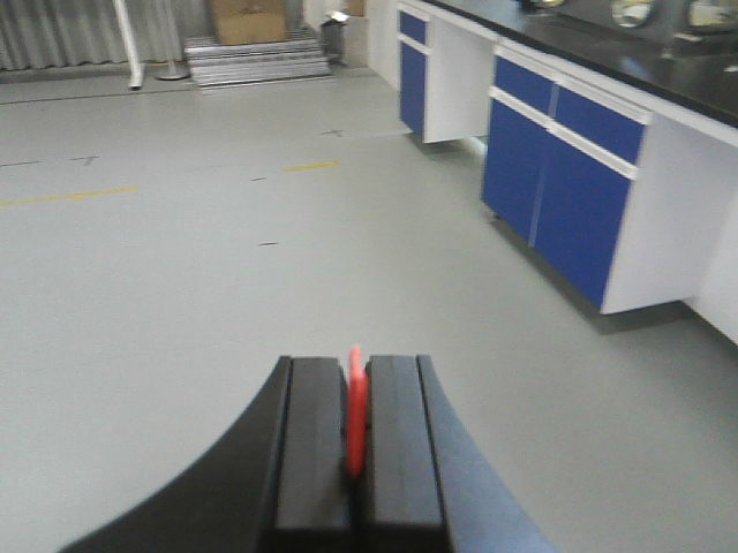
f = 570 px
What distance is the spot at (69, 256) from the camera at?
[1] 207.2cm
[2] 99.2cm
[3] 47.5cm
1

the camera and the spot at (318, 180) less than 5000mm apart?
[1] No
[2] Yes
2

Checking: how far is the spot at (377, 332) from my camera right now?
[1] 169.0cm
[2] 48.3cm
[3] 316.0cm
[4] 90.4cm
1

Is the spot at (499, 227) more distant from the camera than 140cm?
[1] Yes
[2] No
1

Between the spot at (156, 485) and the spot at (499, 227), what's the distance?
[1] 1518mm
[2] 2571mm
1

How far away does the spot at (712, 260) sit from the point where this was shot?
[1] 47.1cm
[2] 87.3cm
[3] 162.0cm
3

